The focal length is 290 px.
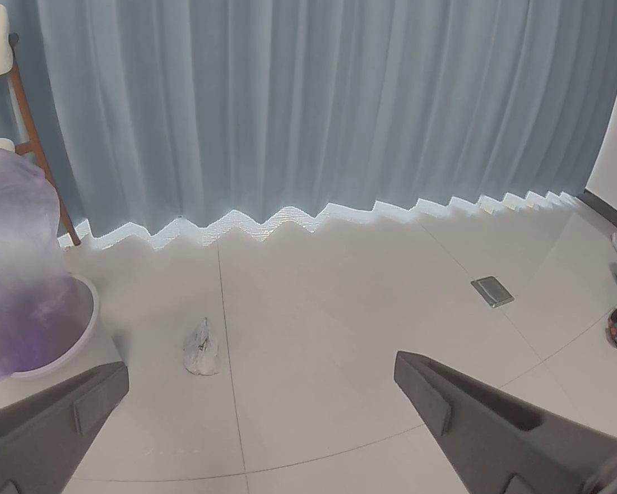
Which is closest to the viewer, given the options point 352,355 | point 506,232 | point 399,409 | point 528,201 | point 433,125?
point 399,409

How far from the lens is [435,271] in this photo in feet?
3.043

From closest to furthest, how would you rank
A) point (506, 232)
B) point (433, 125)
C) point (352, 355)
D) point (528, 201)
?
point (352, 355), point (433, 125), point (506, 232), point (528, 201)

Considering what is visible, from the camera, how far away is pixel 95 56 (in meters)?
0.579

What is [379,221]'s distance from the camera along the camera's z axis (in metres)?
1.129

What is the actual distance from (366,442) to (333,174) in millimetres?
804

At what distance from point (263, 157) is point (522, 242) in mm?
1103

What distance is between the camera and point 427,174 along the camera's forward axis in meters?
1.102

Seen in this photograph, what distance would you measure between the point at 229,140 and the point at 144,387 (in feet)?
2.370

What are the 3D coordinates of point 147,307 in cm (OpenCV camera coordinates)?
(-42.2, 16.7, 69.4)

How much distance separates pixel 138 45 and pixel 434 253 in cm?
112.5

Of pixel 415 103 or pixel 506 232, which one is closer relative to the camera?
pixel 415 103

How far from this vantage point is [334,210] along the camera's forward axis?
1.159 m

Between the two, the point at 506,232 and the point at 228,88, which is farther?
the point at 506,232

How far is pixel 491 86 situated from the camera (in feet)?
3.059

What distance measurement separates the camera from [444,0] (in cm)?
70.3

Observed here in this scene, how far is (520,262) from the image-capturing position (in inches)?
39.24

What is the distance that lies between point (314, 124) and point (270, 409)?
78.4 cm

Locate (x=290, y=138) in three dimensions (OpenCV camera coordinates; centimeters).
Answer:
(-5.2, -34.0, 88.1)

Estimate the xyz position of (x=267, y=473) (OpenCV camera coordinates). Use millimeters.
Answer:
(-62, 408, 448)

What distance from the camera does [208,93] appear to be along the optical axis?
2.355 ft

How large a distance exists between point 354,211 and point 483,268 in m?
0.526

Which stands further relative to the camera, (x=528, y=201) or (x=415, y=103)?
(x=528, y=201)
